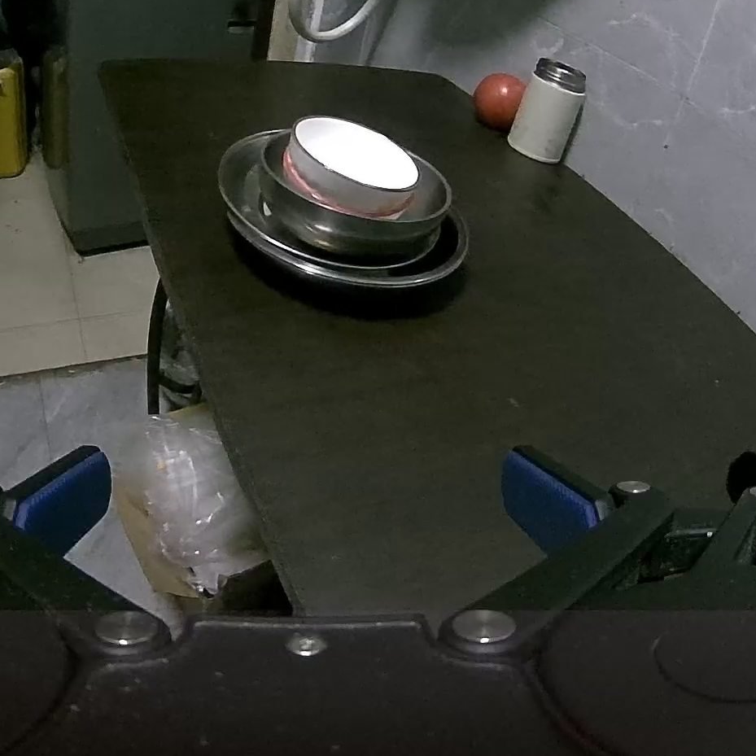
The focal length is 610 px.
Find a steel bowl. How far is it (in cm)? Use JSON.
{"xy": [333, 231], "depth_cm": 35.4}
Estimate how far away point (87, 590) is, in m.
0.067
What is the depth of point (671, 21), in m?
0.481
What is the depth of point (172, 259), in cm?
38.0
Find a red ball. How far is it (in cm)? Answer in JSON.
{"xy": [495, 98], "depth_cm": 65.4}
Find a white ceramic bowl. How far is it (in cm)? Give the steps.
Position in the image: (351, 168)
Endpoints: (287, 146), (414, 189)
Apparent size = √((414 − 287)² + (189 − 146)²) = 134 px
Physical size ≈ 8.2 cm
Distance from the camera = focal length × physical size ÷ apparent size = 610 × 8.2 ÷ 134 = 37.3 cm
